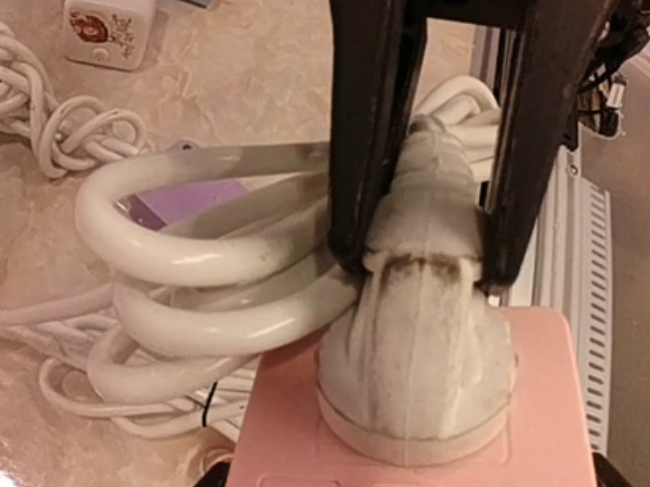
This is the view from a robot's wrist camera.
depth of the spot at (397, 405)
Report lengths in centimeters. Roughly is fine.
8 centimeters
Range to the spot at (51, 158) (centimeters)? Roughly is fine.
29 centimeters
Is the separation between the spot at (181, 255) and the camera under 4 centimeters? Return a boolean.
False
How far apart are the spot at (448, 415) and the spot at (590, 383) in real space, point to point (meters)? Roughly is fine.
0.37 meters
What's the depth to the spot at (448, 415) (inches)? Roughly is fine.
3 inches
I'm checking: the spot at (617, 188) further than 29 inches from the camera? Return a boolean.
False
